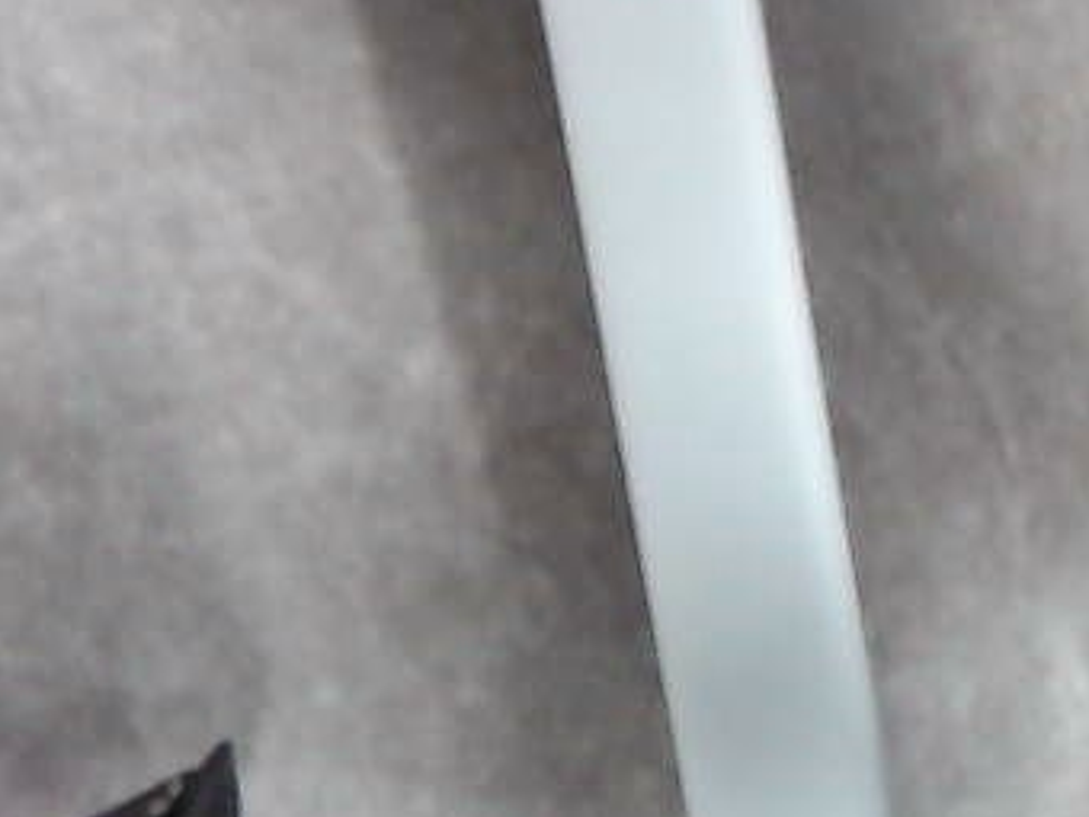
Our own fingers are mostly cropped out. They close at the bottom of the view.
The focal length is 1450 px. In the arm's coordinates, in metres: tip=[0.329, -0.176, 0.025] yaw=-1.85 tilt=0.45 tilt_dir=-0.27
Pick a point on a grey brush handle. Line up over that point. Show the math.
Grey brush handle: at (728, 571)
Spot straight below the gripper: (735, 799)
Offset right in the picture ≈ -0.001 m
Offset up in the picture ≈ 0.021 m
Picture right, in the arm's axes = (cos(yaw), sin(yaw)) = (cos(-1.85), sin(-1.85)) = (-0.276, -0.961)
Picture up, in the arm's axes = (-sin(yaw), cos(yaw)) = (0.961, -0.276)
Move = offset right * picture right + offset up * picture up = -0.001 * (-0.276, -0.961) + 0.021 * (0.961, -0.276) = (0.020, -0.005) m
Target = tip + move = (0.329, -0.176) + (0.020, -0.005) = (0.349, -0.181) m
Length of the move = sqrt(0.020^2 + (-0.005)^2) = 0.021 m
Lined up already (within 0.02 m)? 0.021 >= 0.02, so no
